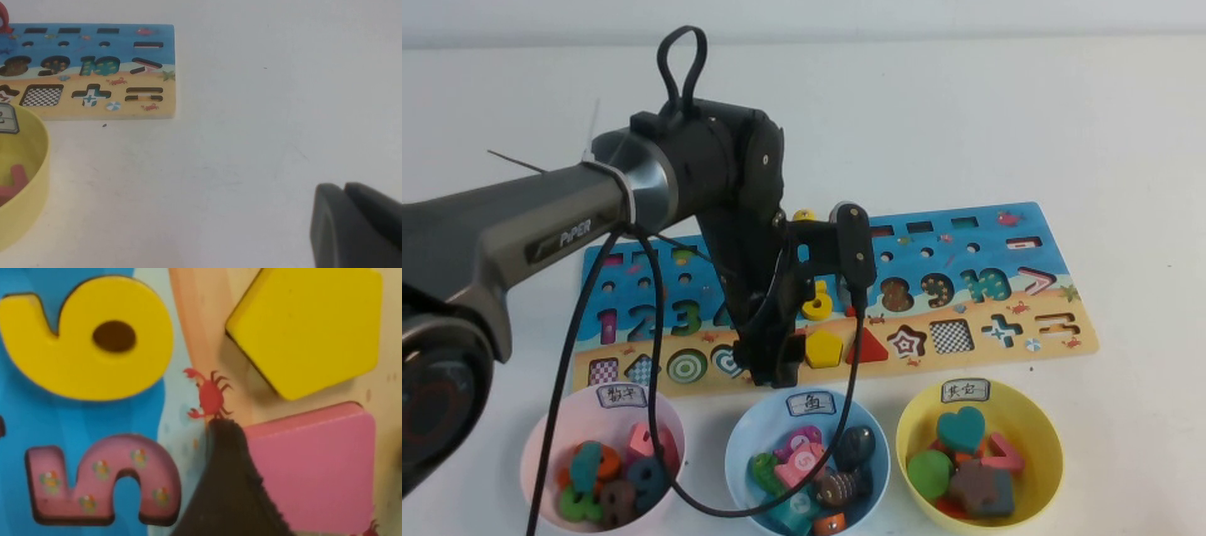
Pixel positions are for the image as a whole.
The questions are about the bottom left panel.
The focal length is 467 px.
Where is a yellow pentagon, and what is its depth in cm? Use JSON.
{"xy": [311, 320], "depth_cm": 10.7}
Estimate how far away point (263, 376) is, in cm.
11.6
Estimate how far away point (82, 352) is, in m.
0.106
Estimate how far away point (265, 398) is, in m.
0.118
